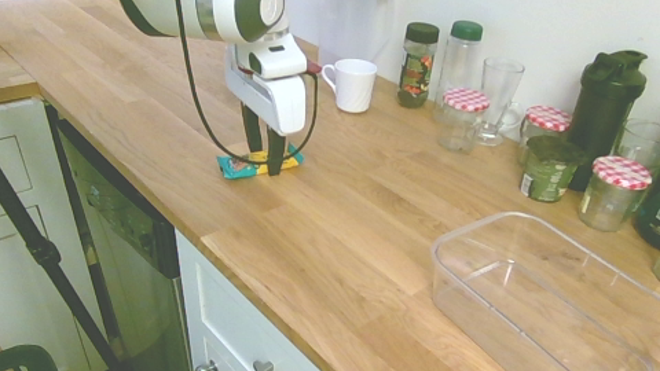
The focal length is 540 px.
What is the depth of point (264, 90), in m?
0.75
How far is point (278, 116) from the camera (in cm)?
72.3
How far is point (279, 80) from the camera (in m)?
0.71
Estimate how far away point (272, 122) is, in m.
0.75
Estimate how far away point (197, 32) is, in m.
0.63
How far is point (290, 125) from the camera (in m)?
0.74
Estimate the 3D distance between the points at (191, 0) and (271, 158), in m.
0.26
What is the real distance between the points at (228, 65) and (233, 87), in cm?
3.3
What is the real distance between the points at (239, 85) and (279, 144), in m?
0.11
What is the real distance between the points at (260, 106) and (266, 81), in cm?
6.7
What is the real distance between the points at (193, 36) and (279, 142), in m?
0.20
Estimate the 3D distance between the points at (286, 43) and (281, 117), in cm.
10.0
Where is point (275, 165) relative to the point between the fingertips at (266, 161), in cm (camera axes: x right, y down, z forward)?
2.2, 1.3, -4.3
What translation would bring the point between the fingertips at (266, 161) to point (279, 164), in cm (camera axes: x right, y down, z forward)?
2.8, 1.0, -4.0
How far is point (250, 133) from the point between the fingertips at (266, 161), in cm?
5.0
